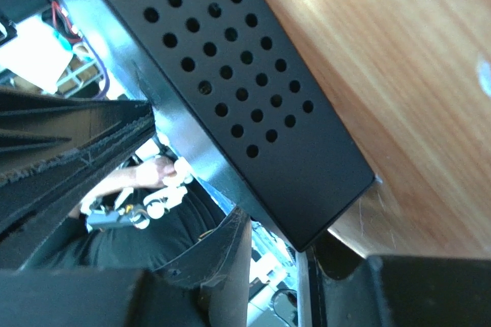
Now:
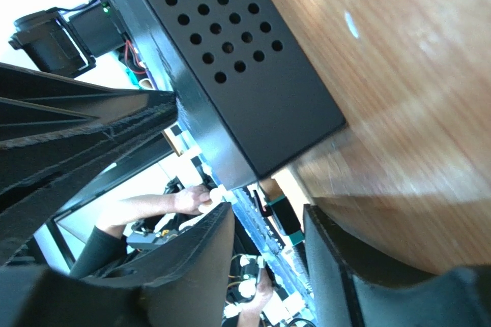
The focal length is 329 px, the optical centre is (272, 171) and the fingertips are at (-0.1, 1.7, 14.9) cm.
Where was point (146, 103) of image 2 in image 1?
[122, 118]
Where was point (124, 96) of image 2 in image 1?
[93, 109]
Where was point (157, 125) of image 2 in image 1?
[136, 141]
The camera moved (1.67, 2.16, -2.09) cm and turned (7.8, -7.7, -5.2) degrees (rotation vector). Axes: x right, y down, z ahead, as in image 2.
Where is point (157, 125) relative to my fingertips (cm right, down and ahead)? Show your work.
In image 1: (136, 141)
Lens distortion: small
Without the rotation = (136, 141) rotated by (-7.8, 7.7, 5.2) degrees = (187, 177)
Shift in y = 177 - 125 = 52 px
Pixels from centre = 177 - 171 = 6 px
Depth = (focal length × move down - pixels from centre × move ahead) / shift = (329 × 2.16 - 6 × (-2.09)) / 52 = (710.64 - (-12.54)) / 52 = 723.18 / 52 = 13.9 cm
Right of the camera = (x - centre x) × depth / focal length = (157 - 272) × 13.9 / 329 = -4.9 cm
Down from the camera = (y - centre y) × depth / focal length = (125 - 171) × 13.9 / 329 = -1.9 cm
From the fingertips = (right, down, depth) - fingertips = (-4.9, -1.9, 13.9) - (-0.1, 1.7, 14.9) = (-4.8, -3.6, -1.0) cm
Would closing now pinch that exact spot? no
